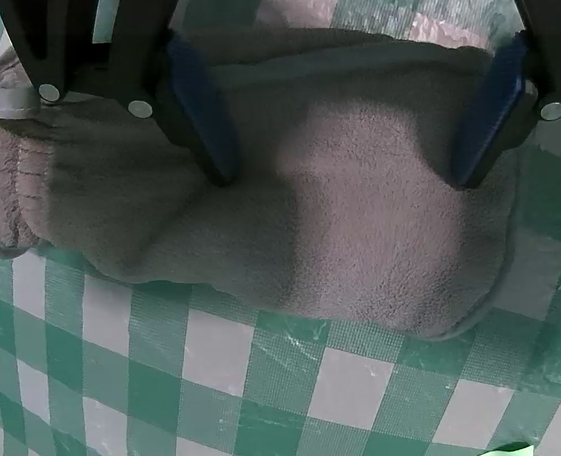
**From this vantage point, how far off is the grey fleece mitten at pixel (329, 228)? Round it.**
0.11 m

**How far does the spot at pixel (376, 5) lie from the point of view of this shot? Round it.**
0.11 m

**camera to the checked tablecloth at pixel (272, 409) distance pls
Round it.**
0.14 m

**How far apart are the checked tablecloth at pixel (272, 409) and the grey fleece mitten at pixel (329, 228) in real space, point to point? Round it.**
0.08 m

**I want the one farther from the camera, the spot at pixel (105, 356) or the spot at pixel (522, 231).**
the spot at pixel (105, 356)

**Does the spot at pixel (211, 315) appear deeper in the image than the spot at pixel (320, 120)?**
yep

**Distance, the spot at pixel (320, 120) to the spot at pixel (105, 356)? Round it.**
0.14 m

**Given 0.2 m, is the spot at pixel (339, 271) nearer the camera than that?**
yep

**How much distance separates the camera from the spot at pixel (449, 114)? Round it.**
0.10 m

